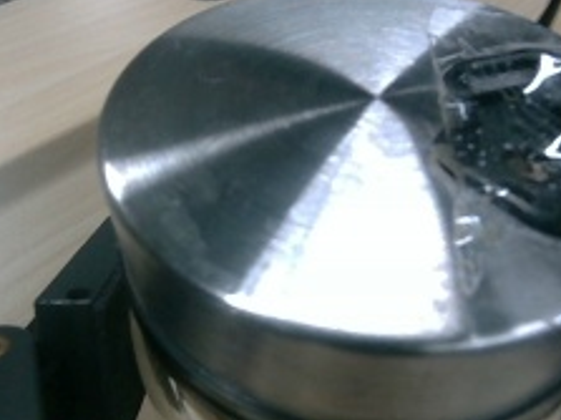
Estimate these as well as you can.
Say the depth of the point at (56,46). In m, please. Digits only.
0.373
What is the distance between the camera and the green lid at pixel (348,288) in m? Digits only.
not in this picture
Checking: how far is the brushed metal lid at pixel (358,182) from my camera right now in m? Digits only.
0.062
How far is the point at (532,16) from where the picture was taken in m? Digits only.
0.445
